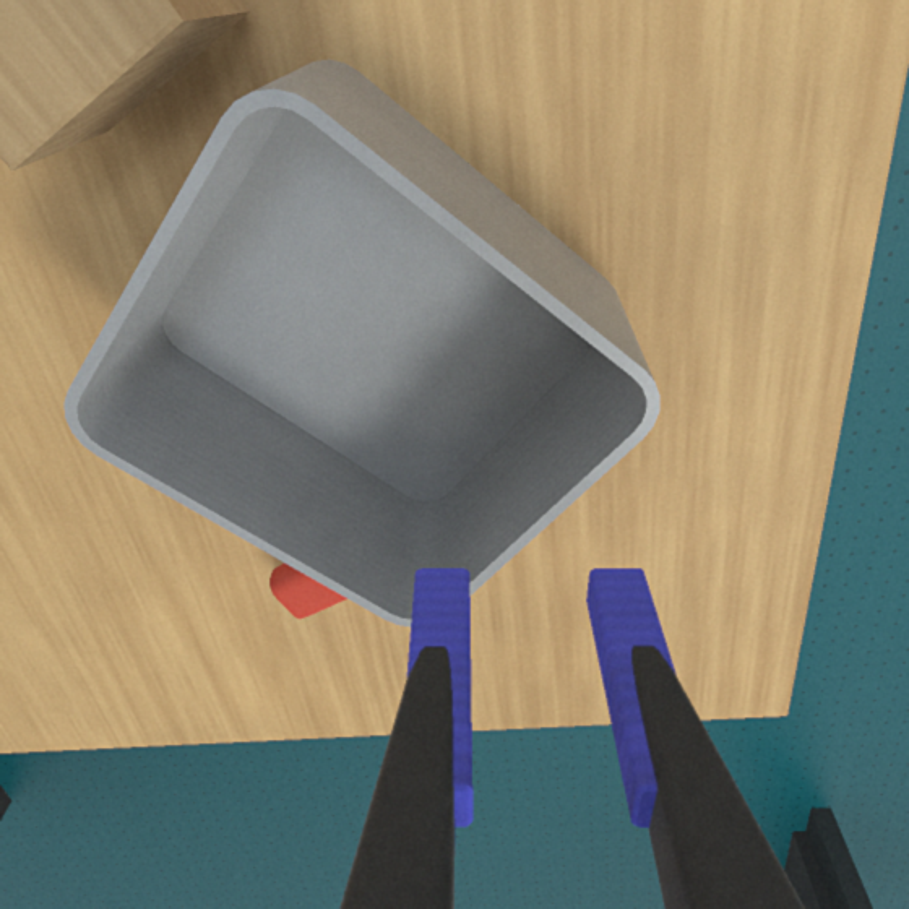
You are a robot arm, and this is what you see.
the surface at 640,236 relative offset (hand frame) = Right: 5 centimetres, up: 1 centimetre, forward: 16 centimetres.
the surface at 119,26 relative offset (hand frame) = Left: 9 centimetres, up: 7 centimetres, forward: 10 centimetres.
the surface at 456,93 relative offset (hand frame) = Left: 1 centimetre, up: 5 centimetres, forward: 16 centimetres.
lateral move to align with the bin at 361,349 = Left: 5 centimetres.
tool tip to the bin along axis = 16 centimetres.
